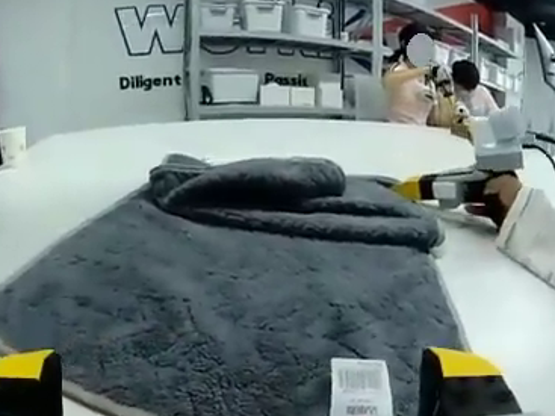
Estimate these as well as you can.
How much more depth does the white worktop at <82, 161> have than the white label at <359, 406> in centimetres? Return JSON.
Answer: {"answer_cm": 41.0}
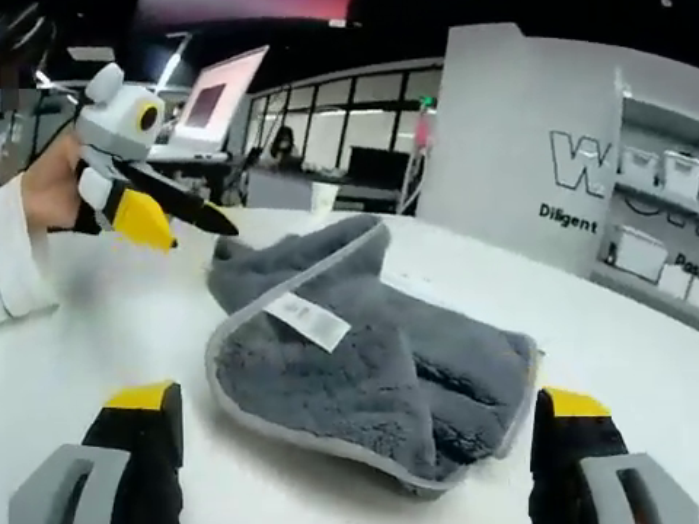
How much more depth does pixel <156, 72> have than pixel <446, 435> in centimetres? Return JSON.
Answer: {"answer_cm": 382.6}
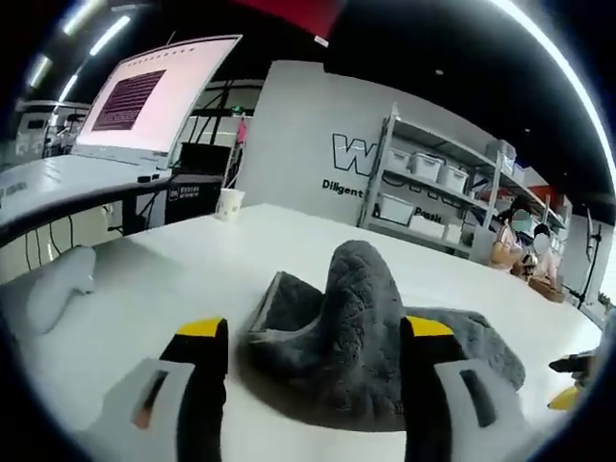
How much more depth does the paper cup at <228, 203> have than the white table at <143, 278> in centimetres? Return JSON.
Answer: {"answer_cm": 33.2}
